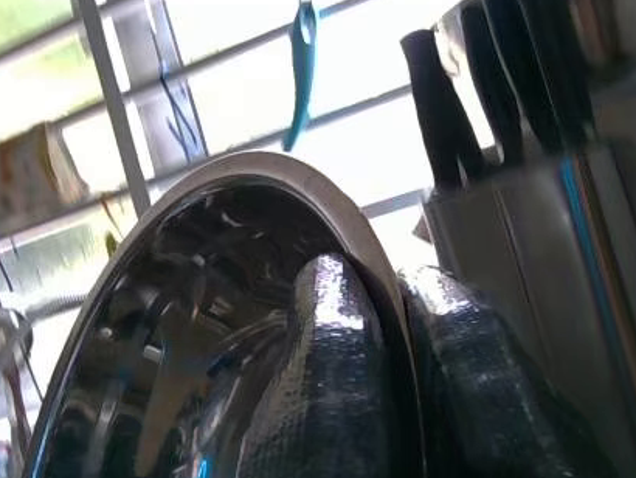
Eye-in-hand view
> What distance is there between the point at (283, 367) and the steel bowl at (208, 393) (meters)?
Approximately 0.130 meters
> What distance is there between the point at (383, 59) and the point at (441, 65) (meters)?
Approximately 0.260 meters
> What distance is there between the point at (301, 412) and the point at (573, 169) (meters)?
Approximately 0.282 meters
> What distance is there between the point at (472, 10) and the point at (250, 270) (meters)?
Approximately 0.277 meters
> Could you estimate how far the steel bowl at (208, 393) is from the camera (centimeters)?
Approximately 19.3 centimeters
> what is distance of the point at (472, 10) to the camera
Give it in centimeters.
Approximately 38.2 centimeters
